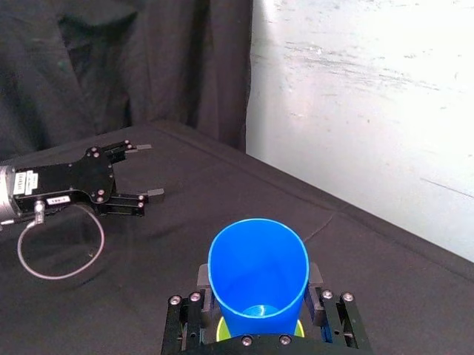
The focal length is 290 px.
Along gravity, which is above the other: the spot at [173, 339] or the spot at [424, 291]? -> The spot at [173, 339] is higher.
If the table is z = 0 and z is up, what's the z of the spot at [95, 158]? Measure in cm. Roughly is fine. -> It's 13 centimetres up.
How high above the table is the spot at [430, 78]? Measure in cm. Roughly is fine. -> Its height is 16 centimetres.
